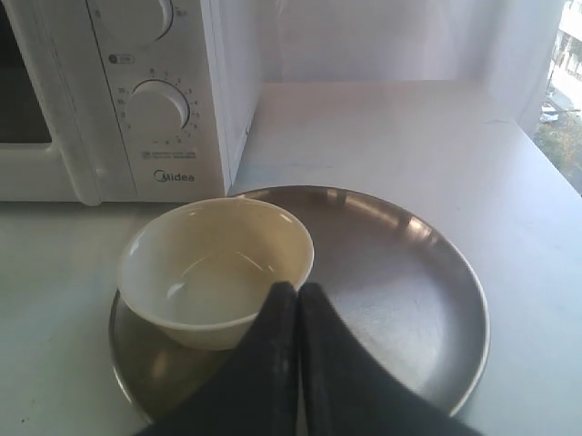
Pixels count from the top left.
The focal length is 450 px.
depth of the tray at (x=400, y=291)
Report lengths in inches.
13.6
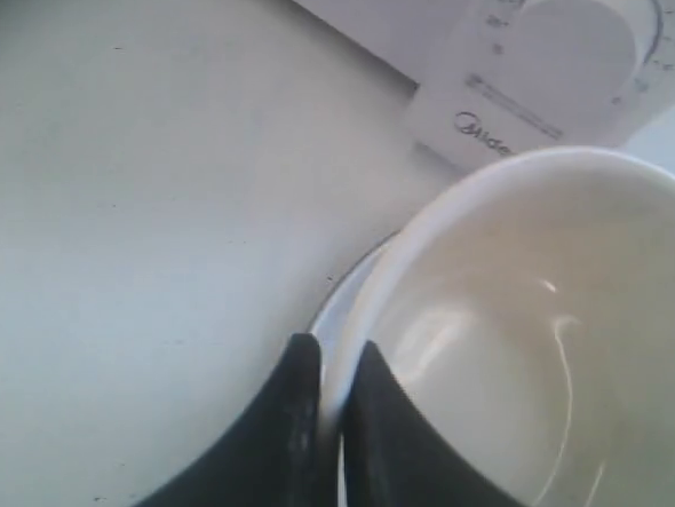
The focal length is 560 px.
depth of the point at (x=135, y=350)
Report lengths in inches.
9.4
